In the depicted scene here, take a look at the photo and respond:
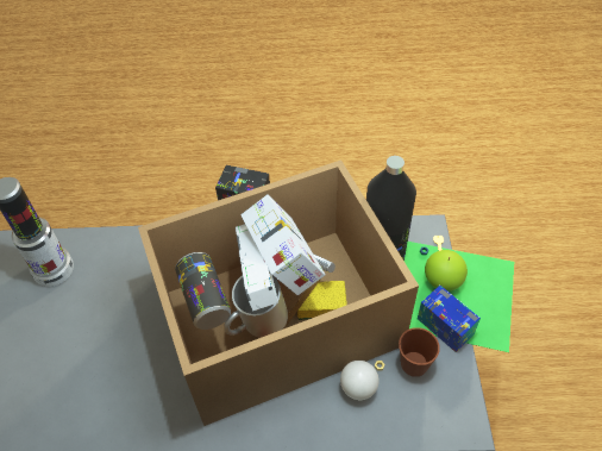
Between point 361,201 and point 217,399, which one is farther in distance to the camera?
point 361,201

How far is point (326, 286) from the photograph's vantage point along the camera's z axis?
50.63 inches

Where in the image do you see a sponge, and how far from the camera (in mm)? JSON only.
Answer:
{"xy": [323, 300], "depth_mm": 1268}

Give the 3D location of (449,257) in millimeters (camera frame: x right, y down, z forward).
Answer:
(284, 61, 1268)

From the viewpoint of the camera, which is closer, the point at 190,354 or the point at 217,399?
the point at 217,399

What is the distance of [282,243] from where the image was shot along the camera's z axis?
1.089m

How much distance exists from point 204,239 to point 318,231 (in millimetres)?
260

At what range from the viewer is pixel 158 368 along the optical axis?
1.239 m

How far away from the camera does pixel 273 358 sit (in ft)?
3.520

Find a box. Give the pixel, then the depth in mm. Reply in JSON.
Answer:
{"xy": [255, 271], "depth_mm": 1077}

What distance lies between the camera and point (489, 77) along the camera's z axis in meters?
2.668

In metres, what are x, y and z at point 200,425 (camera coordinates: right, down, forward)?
(-0.179, 0.354, 1.175)

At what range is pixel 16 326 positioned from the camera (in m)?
1.295

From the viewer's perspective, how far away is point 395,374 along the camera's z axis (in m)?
1.225

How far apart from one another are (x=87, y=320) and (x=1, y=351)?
170 millimetres

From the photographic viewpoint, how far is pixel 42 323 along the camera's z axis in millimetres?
1299

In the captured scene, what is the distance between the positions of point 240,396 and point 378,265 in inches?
13.23

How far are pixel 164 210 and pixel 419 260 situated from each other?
1195 millimetres

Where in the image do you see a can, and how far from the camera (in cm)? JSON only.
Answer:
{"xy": [16, 208], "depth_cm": 116.2}

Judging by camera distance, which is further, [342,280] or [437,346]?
[342,280]
